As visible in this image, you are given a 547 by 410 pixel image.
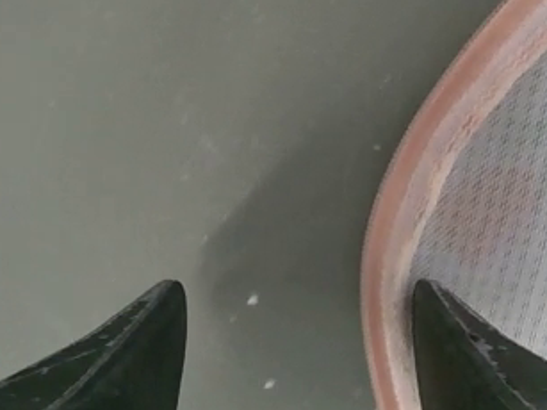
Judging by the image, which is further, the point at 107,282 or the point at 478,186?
the point at 107,282

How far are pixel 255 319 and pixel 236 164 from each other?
3.6 centimetres

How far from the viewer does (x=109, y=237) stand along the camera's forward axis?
6.45 inches

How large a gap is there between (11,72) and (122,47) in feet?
0.090

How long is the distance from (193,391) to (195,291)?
0.084ft

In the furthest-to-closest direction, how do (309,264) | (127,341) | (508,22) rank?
(309,264) → (508,22) → (127,341)

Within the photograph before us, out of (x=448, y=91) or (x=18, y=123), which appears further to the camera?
(x=18, y=123)

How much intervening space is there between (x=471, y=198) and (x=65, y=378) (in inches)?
3.48

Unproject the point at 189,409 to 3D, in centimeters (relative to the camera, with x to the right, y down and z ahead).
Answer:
(-2.0, 4.9, 17.1)

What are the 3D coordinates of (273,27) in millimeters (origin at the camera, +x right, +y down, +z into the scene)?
(0, -36, 144)

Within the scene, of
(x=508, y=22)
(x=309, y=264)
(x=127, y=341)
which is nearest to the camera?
(x=127, y=341)

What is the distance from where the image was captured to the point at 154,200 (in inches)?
6.27

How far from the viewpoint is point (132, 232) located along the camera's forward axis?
6.38 inches

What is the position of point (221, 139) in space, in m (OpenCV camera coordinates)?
(-0.011, -0.014, 0.152)

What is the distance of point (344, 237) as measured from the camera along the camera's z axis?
0.497 ft

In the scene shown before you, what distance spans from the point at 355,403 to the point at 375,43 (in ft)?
0.266

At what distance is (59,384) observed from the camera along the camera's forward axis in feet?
0.299

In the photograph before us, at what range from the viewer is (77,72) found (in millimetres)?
156

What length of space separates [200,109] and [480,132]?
0.194 feet

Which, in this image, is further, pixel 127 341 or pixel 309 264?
pixel 309 264

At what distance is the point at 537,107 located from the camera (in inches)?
5.37

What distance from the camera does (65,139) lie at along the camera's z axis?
160 mm

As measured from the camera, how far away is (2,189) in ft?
0.548
